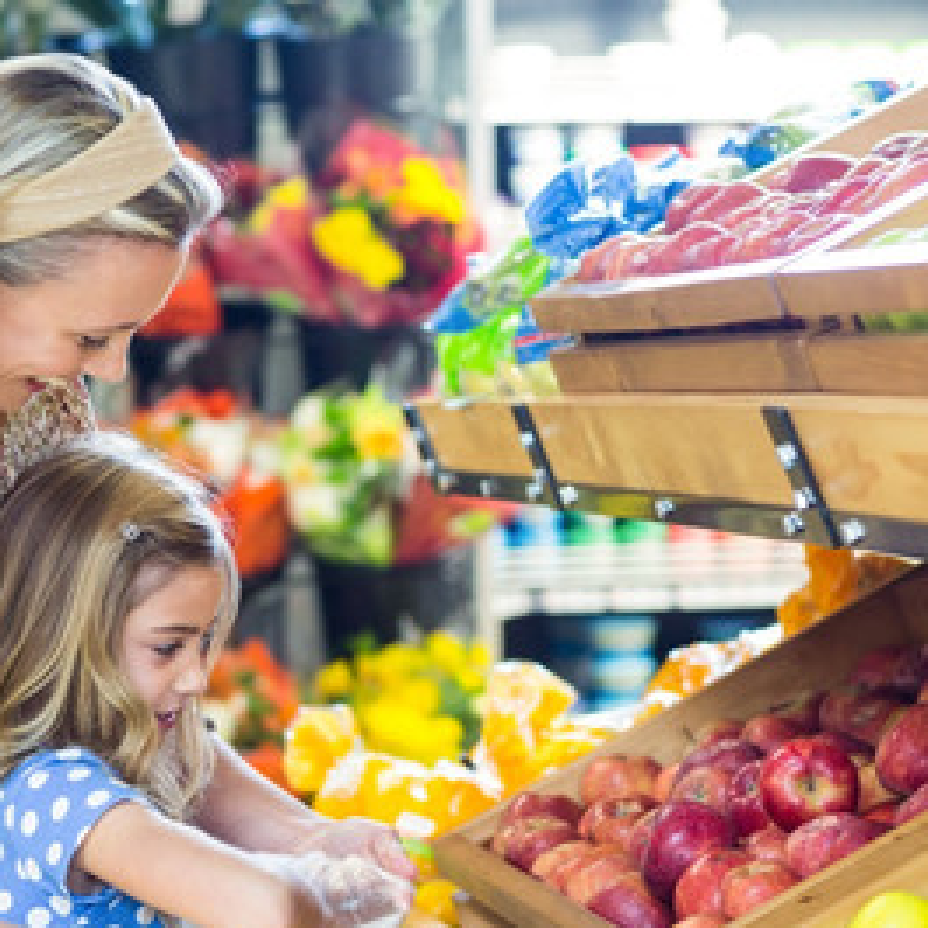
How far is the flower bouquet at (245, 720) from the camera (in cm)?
400.0
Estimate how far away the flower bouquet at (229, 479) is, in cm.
413.7
